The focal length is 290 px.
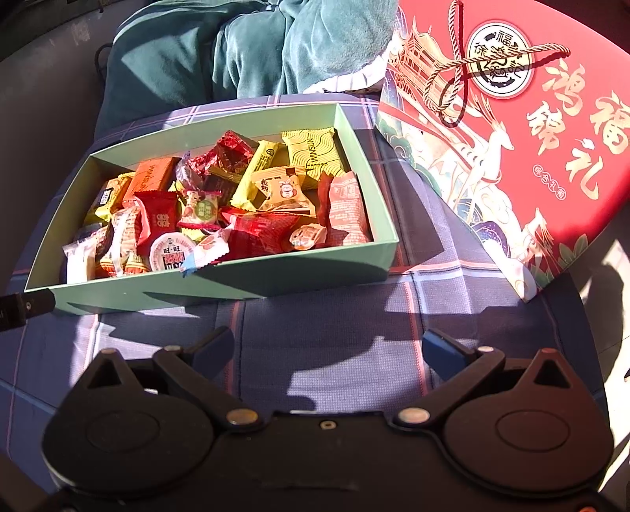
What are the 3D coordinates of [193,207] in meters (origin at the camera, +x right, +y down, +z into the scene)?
(-0.129, -0.049, 0.259)

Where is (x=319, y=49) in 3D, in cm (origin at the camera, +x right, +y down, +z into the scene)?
(-1.4, -35.5, 40.7)

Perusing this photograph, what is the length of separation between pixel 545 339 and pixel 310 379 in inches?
9.15

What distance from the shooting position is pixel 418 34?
0.25 meters

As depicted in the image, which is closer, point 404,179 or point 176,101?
point 404,179

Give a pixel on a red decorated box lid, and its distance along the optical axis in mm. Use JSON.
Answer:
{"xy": [531, 138], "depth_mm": 190}

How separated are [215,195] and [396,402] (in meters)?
0.26

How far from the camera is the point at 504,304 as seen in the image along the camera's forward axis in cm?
25.0

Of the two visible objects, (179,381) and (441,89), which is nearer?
(179,381)

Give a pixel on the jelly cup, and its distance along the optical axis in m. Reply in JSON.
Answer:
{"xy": [171, 252], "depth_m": 0.240}

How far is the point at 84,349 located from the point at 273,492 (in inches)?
11.90

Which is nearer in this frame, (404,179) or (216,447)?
(216,447)

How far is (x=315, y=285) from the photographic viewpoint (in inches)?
9.79

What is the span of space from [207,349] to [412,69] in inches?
13.72

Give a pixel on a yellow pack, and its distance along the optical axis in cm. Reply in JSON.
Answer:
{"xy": [315, 151], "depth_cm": 33.6}

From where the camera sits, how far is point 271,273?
0.732ft

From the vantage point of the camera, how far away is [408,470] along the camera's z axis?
0.133 ft

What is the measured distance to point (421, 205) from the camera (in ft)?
1.03

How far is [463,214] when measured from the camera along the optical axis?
30.4cm

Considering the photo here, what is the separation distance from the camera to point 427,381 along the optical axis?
21.0cm
